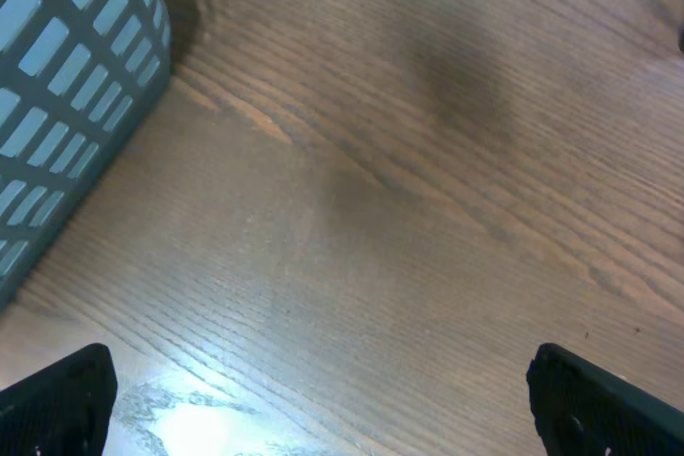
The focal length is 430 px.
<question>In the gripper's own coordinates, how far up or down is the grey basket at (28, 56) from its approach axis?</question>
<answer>up: 5.4 centimeters</answer>
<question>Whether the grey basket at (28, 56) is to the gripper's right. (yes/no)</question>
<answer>no</answer>
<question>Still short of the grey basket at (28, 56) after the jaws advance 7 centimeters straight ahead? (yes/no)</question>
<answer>yes</answer>
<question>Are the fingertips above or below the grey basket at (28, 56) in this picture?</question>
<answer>below</answer>
